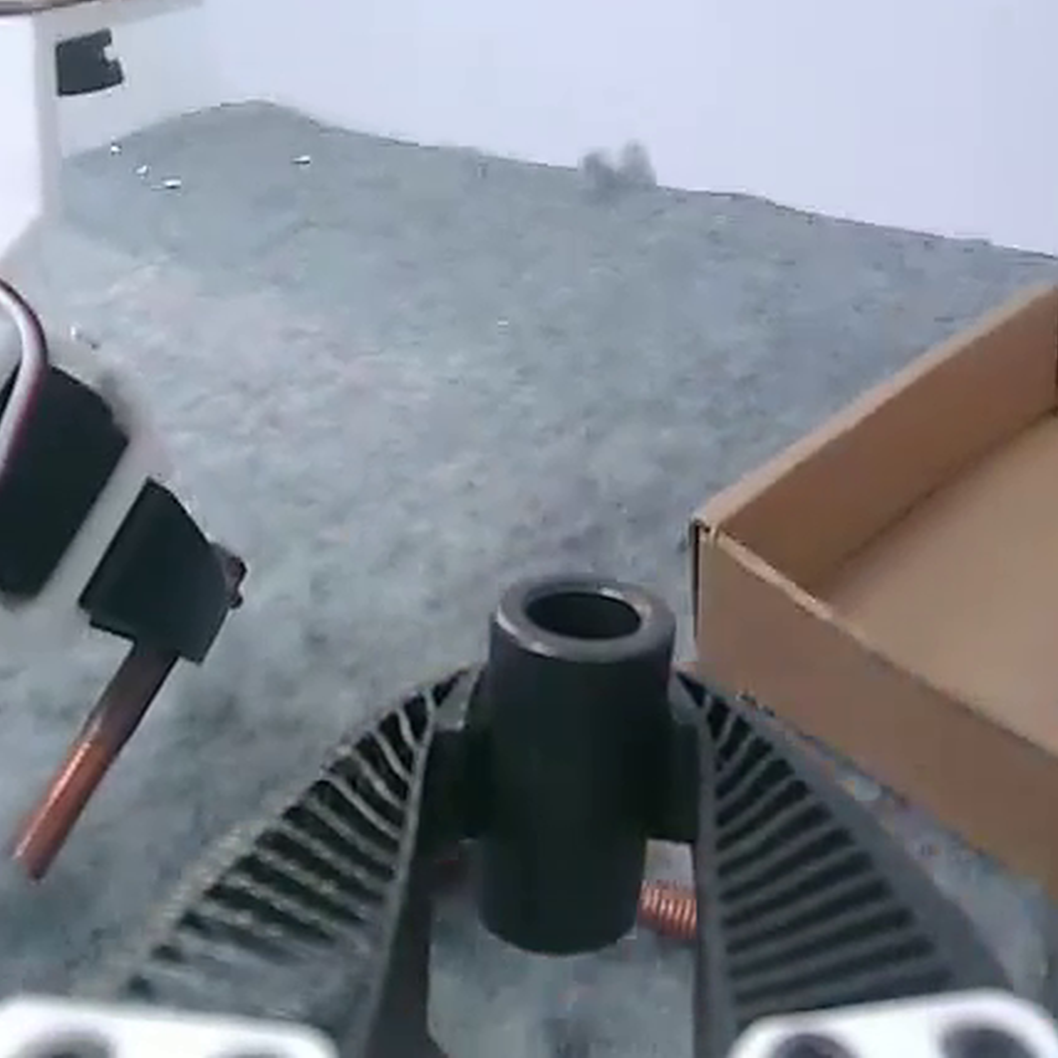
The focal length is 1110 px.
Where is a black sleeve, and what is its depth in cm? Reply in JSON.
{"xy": [568, 799], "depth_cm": 10.8}
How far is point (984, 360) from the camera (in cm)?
29.8
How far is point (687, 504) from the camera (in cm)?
30.9
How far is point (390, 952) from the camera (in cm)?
8.0
